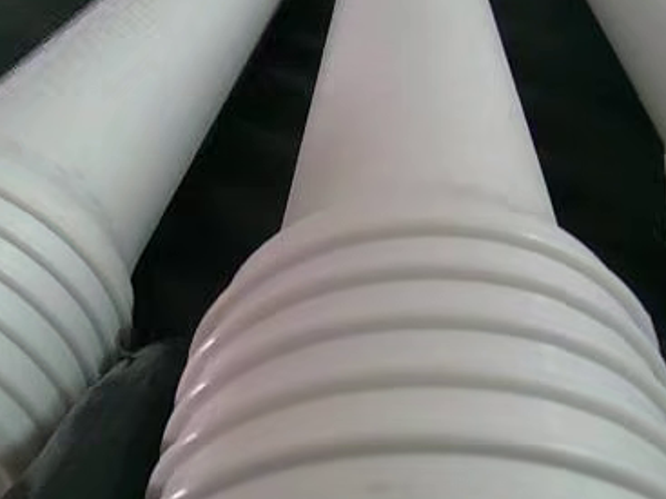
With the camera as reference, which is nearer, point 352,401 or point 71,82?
point 352,401

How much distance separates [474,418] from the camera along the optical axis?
2.09 inches

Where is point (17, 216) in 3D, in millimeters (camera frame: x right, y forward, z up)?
(-34, 80, 3)

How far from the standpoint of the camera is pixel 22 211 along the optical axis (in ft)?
0.27

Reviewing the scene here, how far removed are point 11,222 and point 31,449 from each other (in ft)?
0.08

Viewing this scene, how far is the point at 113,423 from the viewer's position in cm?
6.6

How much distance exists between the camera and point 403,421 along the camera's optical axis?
0.175 ft

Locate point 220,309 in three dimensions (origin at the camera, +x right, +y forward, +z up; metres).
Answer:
(-0.011, 0.070, -0.006)

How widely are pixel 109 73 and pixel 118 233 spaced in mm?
34

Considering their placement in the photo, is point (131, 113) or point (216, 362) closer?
point (216, 362)

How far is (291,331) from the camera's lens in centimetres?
6.0

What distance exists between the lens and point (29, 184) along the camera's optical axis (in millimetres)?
84

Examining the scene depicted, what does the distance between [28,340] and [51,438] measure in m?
0.01

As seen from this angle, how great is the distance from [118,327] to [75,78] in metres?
0.04

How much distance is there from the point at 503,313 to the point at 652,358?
0.02m

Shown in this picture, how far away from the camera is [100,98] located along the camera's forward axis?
0.359ft

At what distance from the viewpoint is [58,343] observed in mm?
77

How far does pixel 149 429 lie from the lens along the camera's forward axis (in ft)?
0.22

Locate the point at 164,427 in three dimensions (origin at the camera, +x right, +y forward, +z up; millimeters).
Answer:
(-16, 68, -17)
